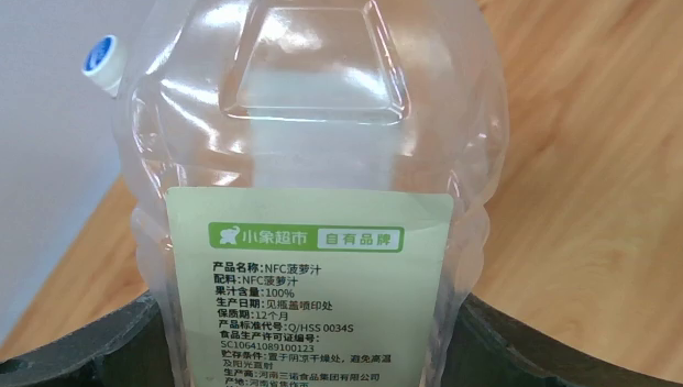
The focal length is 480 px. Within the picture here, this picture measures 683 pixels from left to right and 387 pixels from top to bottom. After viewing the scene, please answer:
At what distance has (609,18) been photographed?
0.36 meters

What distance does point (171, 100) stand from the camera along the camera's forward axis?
0.269ft

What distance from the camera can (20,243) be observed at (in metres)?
0.59

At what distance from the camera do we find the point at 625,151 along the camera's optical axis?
1.024ft

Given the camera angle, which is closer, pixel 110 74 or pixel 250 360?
pixel 250 360

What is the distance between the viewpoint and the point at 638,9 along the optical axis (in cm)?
34.8

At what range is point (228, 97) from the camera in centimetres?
8.2

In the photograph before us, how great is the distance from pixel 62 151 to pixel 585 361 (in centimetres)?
64.3

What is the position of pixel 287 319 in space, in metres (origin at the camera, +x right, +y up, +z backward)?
(-0.011, -0.025, -0.091)

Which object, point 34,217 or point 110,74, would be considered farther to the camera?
point 34,217

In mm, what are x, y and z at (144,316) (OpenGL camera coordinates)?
(-42, -26, -98)

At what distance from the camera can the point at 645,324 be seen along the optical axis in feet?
0.88

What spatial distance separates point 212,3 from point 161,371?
0.08m

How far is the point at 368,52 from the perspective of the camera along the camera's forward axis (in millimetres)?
85

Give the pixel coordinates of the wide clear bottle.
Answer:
[316,118]

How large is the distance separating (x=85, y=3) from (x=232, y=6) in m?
0.56

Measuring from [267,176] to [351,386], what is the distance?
48mm

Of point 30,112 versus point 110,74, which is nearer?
point 110,74
